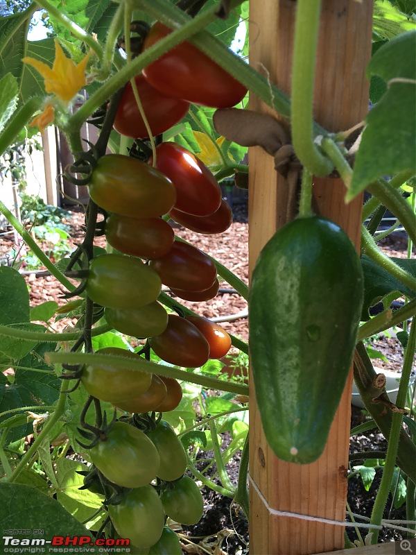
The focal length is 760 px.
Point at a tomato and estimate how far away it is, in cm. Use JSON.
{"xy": [191, 74], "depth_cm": 40.7}
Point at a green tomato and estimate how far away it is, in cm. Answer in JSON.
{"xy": [121, 282], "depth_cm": 40.8}
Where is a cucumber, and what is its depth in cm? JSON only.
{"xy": [303, 333], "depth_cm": 36.6}
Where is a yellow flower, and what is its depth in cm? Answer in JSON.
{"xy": [62, 74], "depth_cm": 40.0}
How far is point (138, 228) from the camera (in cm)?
42.5
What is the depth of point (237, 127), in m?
0.409
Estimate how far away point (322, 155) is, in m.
0.365
